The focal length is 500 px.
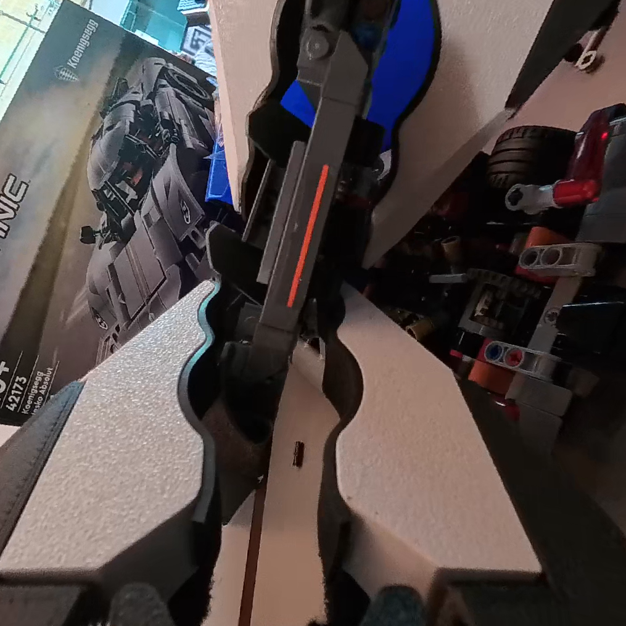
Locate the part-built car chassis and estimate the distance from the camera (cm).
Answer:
(565,253), 15.4 cm

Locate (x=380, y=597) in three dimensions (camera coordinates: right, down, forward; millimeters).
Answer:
(8, 34, 59)

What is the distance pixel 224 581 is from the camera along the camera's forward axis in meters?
0.37

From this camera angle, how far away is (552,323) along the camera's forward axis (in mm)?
160

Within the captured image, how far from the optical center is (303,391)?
14.29 inches

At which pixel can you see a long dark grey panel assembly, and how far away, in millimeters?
(311, 188), 104 millimeters

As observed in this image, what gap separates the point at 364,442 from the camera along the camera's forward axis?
8.1 cm

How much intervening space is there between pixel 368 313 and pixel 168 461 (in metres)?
0.06

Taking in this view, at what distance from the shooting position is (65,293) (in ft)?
1.14

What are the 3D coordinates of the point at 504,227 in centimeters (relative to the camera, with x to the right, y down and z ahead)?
(6.7, -3.0, 18.5)

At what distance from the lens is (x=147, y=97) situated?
1.478ft

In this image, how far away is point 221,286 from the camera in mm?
123

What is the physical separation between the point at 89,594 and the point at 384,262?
0.16 metres

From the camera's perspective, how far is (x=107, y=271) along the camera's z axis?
0.37 metres
